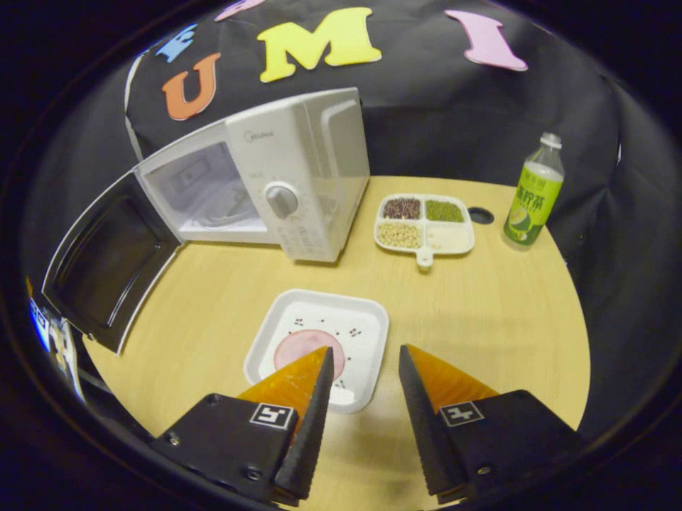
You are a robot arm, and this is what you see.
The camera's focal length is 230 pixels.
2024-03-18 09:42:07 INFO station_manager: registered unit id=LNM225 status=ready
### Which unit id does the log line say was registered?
LNM225

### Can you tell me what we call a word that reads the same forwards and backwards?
A palindrome

### Guess how far the spot at x=238, y=132 is from the lens. Answer in mm.
178 mm

### How far is the green bottle at x=533, y=195 away from the spot at x=190, y=380? Answer in mm.
553 mm

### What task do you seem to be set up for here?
Probably handling food or dishes with the microwave

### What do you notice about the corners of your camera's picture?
They are dark, from a fisheye lens

### Length of the straight line joining the white microwave oven at x=283, y=177 and the spot at x=217, y=111? Answer in mm.
617 mm

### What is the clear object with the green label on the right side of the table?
A drink bottle

